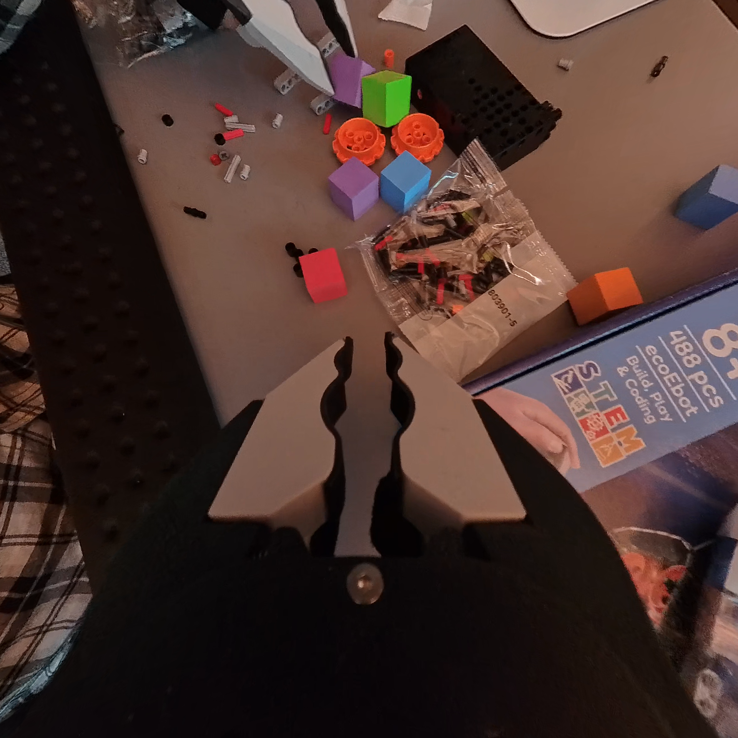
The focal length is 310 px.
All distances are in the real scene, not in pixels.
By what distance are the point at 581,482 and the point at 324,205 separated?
9.60 inches

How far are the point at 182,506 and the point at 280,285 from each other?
0.191m

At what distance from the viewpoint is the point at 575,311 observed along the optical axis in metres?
0.214

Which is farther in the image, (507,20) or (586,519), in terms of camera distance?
(507,20)

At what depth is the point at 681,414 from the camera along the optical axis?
14.9cm

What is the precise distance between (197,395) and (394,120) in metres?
0.247

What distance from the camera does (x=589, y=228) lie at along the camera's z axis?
23.1 cm

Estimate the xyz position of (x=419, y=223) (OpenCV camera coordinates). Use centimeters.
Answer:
(3.7, -10.5, 22.5)

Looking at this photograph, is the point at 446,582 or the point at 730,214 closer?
the point at 446,582

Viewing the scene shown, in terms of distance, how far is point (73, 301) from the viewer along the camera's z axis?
0.682 ft

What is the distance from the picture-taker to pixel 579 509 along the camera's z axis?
6.5 cm

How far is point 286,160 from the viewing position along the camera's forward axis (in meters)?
0.248

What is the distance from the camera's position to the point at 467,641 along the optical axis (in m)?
0.043

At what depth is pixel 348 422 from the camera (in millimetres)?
211

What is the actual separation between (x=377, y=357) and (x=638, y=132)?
0.273 m

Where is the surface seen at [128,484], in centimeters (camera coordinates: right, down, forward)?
(-14.5, 7.0, 18.7)

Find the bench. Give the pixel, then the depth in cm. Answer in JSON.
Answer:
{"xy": [247, 303], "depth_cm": 22.8}

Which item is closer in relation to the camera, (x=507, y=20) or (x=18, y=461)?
(x=18, y=461)
